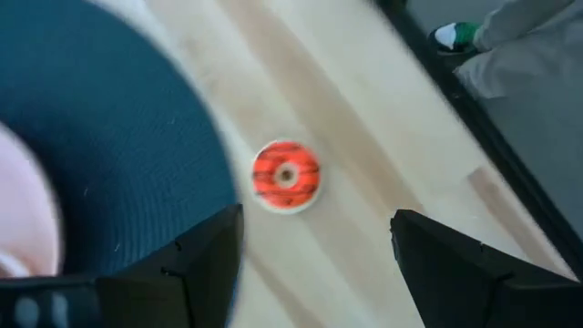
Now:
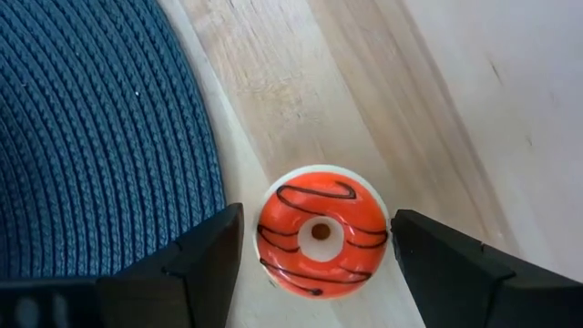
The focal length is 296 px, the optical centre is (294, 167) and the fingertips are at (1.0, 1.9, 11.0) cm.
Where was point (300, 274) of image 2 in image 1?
[278, 193]
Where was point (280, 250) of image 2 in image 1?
[265, 183]
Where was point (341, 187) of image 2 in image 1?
[291, 146]
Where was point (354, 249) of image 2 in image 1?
[304, 176]
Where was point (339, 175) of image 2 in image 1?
[290, 142]
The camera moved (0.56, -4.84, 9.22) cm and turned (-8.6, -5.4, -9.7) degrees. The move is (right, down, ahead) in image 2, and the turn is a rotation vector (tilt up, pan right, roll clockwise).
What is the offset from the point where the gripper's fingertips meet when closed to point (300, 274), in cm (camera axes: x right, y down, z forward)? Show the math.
In image 1: (278, 193)
Lens distortion: small
Without the rotation = (278, 193) rotated by (8.6, 5.4, 9.7) degrees = (305, 148)
Disparity in y = 148 − 274 = -126 px
Pixels from centre = 148 − 167 = -19 px
Depth = (focal length × move down − pixels from centre × move ahead) / disparity = (296 × (-4.84) − (-19) × 9.22) / (-126) = (-1432.64 − (-175.18)) / (-126) = -1257.46 / (-126) = 10.0 cm
Right of the camera = (x − centre x) × depth / focal length = (300 − 294) × 10.0 / 296 = 0.2 cm
Down from the camera = (y − centre y) × depth / focal length = (274 − 167) × 10.0 / 296 = 3.6 cm
Offset = (right, down, depth) − fingertips = (0.2, 3.6, 10.0) − (1.0, 1.9, 11.0) = (-0.8, 1.7, -1.0) cm
Between the fingers? maybe
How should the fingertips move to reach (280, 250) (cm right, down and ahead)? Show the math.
In image 1: (265, 183)
Lens distortion: small
Without the rotation = (265, 183) rotated by (8.6, 5.4, 9.7) degrees = (294, 136)
Disparity in y = 136 − 250 = -114 px
Pixels from centre = 136 − 167 = -31 px
Depth = (focal length × move down − pixels from centre × move ahead) / disparity = (296 × (-4.84) − (-31) × 9.22) / (-114) = (-1432.64 − (-285.82)) / (-114) = -1146.82 / (-114) = 10.1 cm
Right of the camera = (x − centre x) × depth / focal length = (280 − 294) × 10.1 / 296 = -0.5 cm
Down from the camera = (y − centre y) × depth / focal length = (250 − 167) × 10.1 / 296 = 2.8 cm
Offset = (right, down, depth) − fingertips = (-0.5, 2.8, 10.1) − (1.0, 1.9, 11.0) = (-1.5, 0.9, -0.9) cm
Between the fingers? yes
